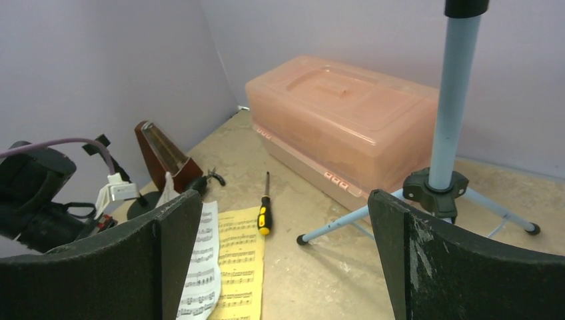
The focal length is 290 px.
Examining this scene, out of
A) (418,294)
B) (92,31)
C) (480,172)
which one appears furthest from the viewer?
(92,31)

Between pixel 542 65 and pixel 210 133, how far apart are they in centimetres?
88.4

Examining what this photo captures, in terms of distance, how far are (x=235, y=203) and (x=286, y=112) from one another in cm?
26.1

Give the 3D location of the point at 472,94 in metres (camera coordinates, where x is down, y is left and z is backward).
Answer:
(-0.138, -0.361, -0.560)

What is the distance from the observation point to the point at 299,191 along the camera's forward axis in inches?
26.52

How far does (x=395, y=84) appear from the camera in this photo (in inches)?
20.69

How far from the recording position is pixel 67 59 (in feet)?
2.15

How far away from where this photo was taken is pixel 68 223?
39.9 centimetres

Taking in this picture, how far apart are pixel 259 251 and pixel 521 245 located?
45.3 cm

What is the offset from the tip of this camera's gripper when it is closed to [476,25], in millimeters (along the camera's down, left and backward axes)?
(-104, -121, -32)

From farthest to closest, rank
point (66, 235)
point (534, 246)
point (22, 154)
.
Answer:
point (534, 246) > point (66, 235) > point (22, 154)

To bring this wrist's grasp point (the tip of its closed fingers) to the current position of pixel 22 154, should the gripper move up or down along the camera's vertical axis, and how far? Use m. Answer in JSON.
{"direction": "up", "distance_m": 0.028}

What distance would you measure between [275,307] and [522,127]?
56.3cm

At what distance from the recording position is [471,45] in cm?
19.0

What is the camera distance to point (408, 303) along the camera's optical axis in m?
0.10

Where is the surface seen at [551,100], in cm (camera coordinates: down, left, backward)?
(-11.0, -45.0, -48.9)

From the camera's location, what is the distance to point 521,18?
1.472 feet

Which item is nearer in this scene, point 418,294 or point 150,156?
point 418,294

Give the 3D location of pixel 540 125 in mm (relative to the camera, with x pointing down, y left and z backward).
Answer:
(-73, -459, -521)

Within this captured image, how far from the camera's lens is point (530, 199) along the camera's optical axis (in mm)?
523

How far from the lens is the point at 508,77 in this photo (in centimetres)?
50.6

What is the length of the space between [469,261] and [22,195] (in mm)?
473

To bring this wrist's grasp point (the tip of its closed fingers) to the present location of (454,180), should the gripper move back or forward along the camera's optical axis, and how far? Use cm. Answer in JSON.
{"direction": "forward", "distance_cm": 13.3}

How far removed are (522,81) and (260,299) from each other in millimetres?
593

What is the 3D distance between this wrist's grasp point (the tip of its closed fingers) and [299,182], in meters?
0.55

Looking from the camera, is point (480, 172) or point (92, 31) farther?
point (92, 31)

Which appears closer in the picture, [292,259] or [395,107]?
[395,107]
